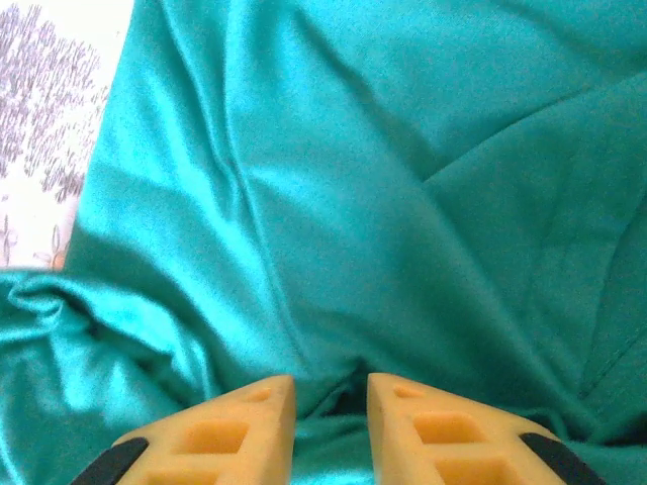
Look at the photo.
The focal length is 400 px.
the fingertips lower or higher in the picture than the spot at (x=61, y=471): higher
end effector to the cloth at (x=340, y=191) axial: 46 mm
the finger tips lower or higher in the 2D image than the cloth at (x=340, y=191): lower
